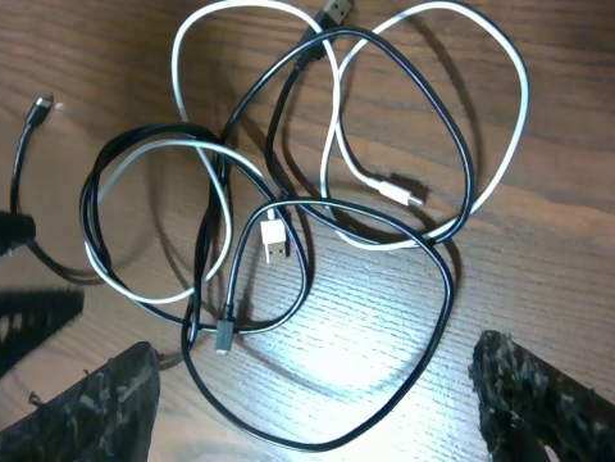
Looking at this photo, is point <286, 358> or point <22, 116> farther from where the picture was taken? -> point <22, 116>
From where this photo was taken, how far away is point <336, 336>? -> 24.8 cm
Depth reading at point <122, 199>? -> 30.3 cm
What's the front-to-back distance from point <191, 245> to point <0, 150>, relative to the camera? -> 6.8 cm
Point <182, 429> is how far from the camera? -> 30.5 cm
Straight-line distance, point <336, 336> to point <191, 245>? -> 11.5 cm
